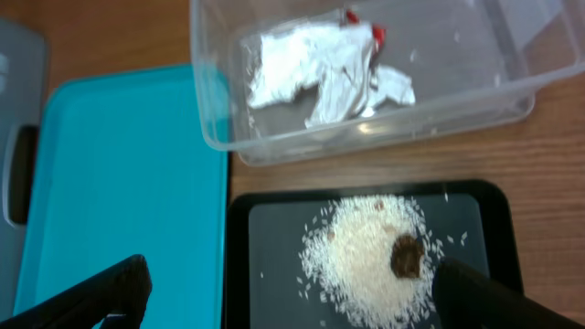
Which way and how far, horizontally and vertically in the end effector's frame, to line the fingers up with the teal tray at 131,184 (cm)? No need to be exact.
left: 22 centimetres, then down: 12 centimetres
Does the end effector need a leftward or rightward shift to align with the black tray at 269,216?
left
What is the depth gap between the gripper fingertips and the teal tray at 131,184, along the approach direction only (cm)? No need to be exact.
28 centimetres
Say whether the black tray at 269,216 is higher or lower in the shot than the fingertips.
higher
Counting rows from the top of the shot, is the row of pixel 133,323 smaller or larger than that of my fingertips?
larger
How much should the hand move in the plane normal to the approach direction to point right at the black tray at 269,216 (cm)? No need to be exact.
left: 3 centimetres, then down: 13 centimetres
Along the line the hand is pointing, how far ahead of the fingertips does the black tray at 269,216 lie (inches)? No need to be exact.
9 inches
